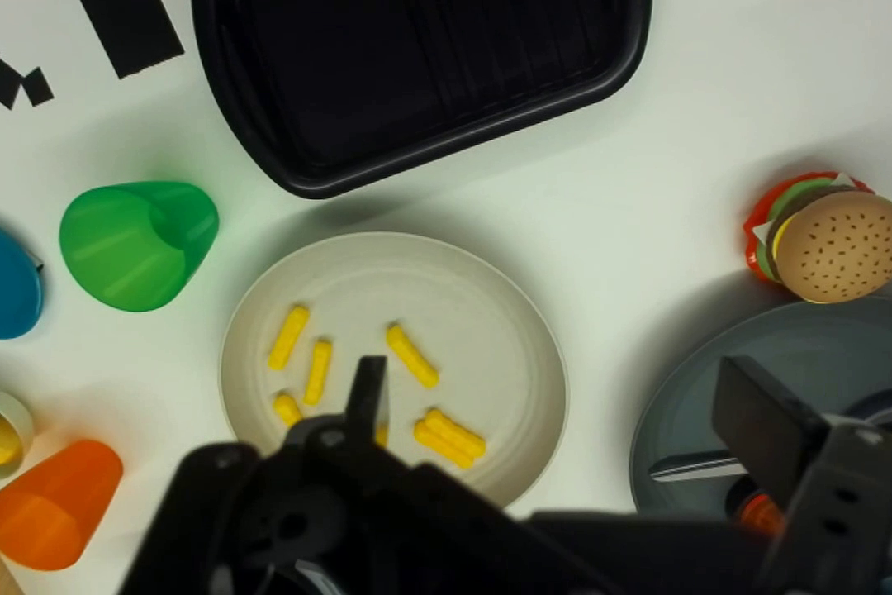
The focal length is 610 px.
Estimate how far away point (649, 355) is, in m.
0.436
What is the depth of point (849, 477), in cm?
9.6
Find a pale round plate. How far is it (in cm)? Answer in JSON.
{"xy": [372, 279], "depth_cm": 42.5}
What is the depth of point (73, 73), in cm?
39.5
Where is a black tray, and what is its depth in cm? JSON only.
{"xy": [364, 85], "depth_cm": 37.8}
